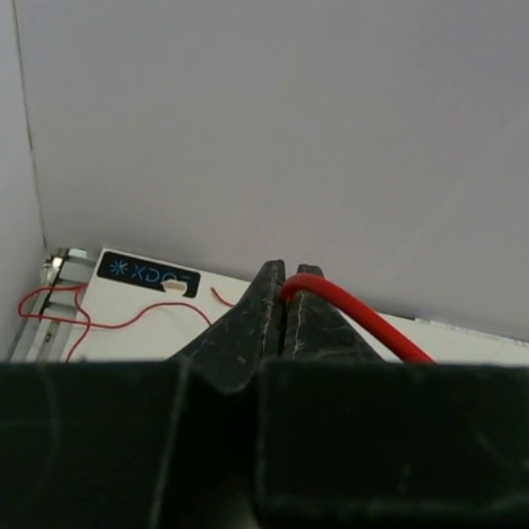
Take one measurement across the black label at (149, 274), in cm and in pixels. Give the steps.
Physical size: about 11.0 cm
Opposite edges: (100, 263), (197, 286)
Size in the image = sqrt((197 - 100)^2 + (286 - 263)^2) = 100 px
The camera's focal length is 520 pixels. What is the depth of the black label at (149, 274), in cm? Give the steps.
Depth = focal length * physical size / size in the image = 520 * 11.0 / 100 = 57.2 cm
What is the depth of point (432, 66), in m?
0.38
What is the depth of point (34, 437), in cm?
3.2
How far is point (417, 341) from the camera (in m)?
0.65
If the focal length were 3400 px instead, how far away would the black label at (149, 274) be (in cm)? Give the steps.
Depth = focal length * physical size / size in the image = 3400 * 11.0 / 100 = 374.0 cm
